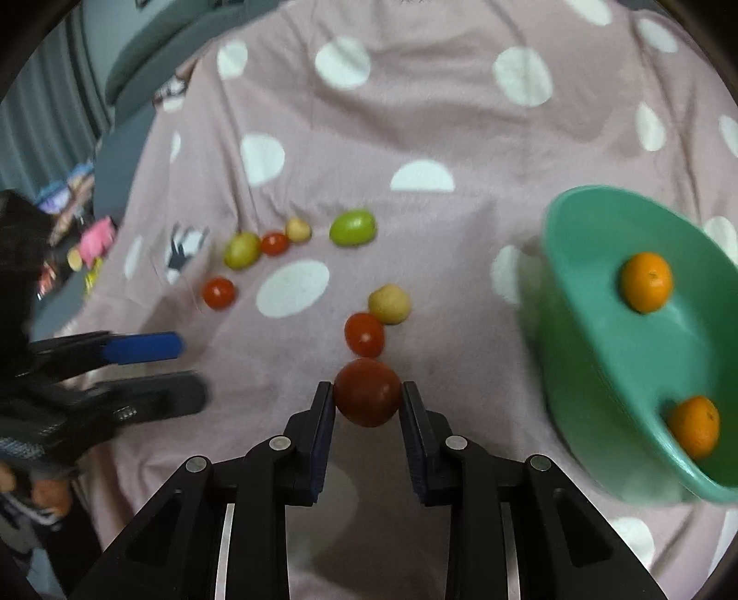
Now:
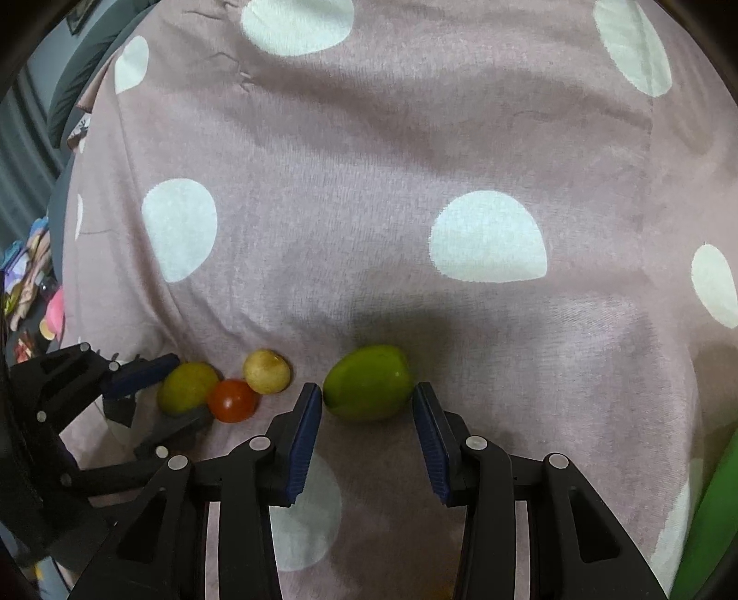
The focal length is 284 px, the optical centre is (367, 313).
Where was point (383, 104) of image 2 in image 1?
[378, 115]
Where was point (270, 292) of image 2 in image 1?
[309, 193]
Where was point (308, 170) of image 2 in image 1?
[337, 143]
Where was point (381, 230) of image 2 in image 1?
[368, 173]
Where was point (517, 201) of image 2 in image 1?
[441, 165]
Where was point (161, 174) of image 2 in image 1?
[252, 130]
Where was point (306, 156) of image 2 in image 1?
[337, 136]
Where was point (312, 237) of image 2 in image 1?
[334, 173]
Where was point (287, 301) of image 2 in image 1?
[317, 196]
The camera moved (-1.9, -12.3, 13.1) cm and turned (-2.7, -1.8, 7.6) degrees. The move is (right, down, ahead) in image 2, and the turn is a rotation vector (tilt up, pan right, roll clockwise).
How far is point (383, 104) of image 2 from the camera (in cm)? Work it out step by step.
Match in image 1: (378, 115)
Lens distortion: too large to triangulate
Depth ≈ 11.8 cm
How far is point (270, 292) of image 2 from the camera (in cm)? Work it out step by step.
Match in image 1: (309, 193)
Lens distortion: too large to triangulate
Depth ≈ 15.0 cm
